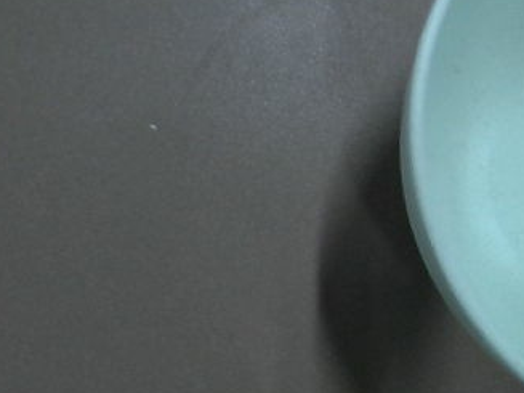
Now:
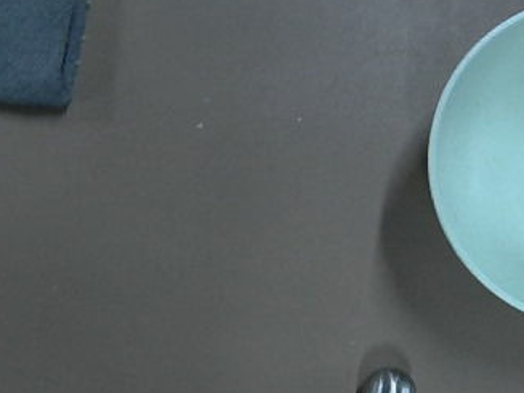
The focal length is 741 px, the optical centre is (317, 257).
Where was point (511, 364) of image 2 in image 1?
out of view
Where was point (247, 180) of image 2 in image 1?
[70, 245]
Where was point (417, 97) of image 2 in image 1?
[352, 69]
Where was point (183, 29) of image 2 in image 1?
out of view
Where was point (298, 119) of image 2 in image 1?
[151, 127]
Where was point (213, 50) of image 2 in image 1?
out of view
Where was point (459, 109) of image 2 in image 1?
[438, 74]
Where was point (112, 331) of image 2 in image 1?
out of view
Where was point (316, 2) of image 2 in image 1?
out of view
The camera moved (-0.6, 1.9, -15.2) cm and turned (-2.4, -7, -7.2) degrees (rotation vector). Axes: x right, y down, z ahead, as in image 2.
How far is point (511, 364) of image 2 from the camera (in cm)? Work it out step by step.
Match in image 1: out of view, so can't triangulate
Depth ≈ 35.0 cm
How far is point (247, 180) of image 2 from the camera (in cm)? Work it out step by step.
Match in image 1: (70, 245)
Lens distortion: small
Without the rotation = (70, 245) rotated by (2.4, 7, 7.2) degrees = (172, 190)
Disparity in x = 172 − 247 = -75 px
Pixels from centre = 172 − 317 = -145 px
Depth = (focal length × move right − pixels from centre × move ahead) / disparity = (741 × (-0.6) − (-145) × (-15.2)) / (-75) = (-444.6 − 2204) / (-75) = -2648.6 / (-75) = 35.3 cm
